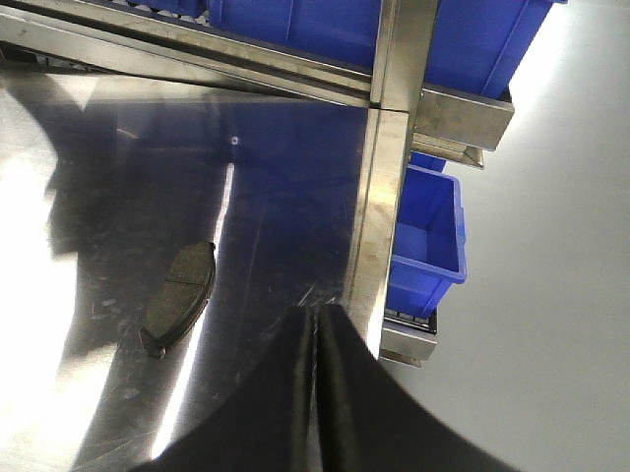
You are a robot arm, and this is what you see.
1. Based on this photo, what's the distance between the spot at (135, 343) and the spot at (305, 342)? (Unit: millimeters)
306
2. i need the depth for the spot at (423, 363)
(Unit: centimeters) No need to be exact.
127
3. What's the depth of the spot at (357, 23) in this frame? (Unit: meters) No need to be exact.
0.69
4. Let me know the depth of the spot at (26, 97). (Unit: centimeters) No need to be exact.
63
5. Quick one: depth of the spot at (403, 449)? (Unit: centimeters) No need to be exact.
6
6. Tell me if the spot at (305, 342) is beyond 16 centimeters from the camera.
no
